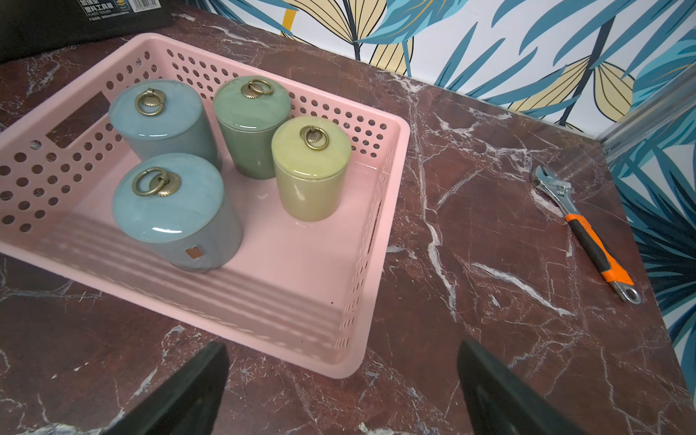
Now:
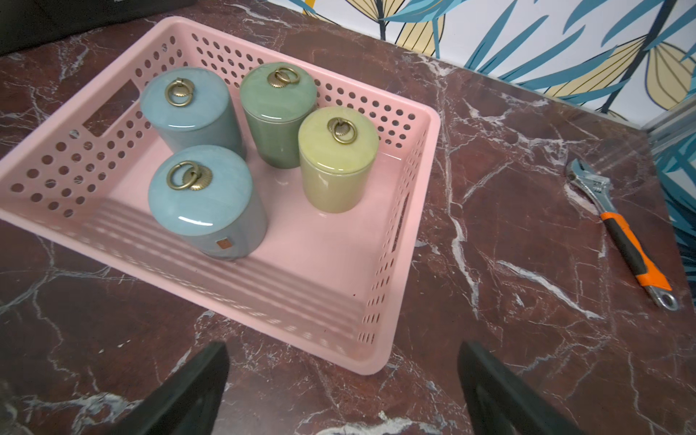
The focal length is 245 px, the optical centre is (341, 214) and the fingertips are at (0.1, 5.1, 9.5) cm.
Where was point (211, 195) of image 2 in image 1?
[180, 202]
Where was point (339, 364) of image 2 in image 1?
[315, 370]
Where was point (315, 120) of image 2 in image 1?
[288, 128]
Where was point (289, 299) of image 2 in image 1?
[264, 310]
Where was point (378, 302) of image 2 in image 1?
[353, 305]
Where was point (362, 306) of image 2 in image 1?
[340, 314]
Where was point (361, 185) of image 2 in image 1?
[337, 193]
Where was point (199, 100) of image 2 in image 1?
[171, 109]
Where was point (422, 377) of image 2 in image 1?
[403, 384]
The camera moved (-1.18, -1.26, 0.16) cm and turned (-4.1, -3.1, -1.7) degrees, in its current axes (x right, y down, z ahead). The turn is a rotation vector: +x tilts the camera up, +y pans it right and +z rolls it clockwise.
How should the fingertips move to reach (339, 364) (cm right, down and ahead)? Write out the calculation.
Same point in image 1: (315, 370)
Lens distortion: small
Corrected for the turn = (315, 370) rotated by (4.1, 3.1, 1.7) degrees = (325, 345)
Shift in y = 345 − 364 = -19 px
Pixels from centre = 345 − 214 = 131 px
Depth = (focal length × move down − pixels from centre × move ahead) ÷ shift = (245 × (-1.26) − 131 × 0.16) ÷ (-19) = (-308.7 − 20.96) ÷ (-19) = -329.66 ÷ (-19) = 17.4 cm
Right of the camera ≈ -0.1 cm
Down from the camera ≈ 10.0 cm
Offset = (right, down, depth) − fingertips = (-0.1, 10.0, 17.4) − (0.1, 5.1, 9.5) = (-0.2, 4.9, 7.9) cm
Would the fingertips close on that exact spot? no
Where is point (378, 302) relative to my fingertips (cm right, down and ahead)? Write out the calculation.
Same point in image 1: (353, 305)
Lens distortion: small
Corrected for the turn = (353, 305) rotated by (4.1, 3.1, 1.7) degrees = (363, 286)
Shift in y = 286 − 302 = -16 px
Pixels from centre = 286 − 214 = 72 px
Depth = (focal length × move down − pixels from centre × move ahead) ÷ shift = (245 × (-1.26) − 72 × 0.16) ÷ (-16) = (-308.7 − 11.52) ÷ (-16) = -320.22 ÷ (-16) = 20.0 cm
Right of the camera ≈ 3.0 cm
Down from the camera ≈ 6.7 cm
Offset = (right, down, depth) − fingertips = (3.0, 6.7, 20.0) − (0.1, 5.1, 9.5) = (2.9, 1.6, 10.5) cm
Would the fingertips close on that exact spot? no
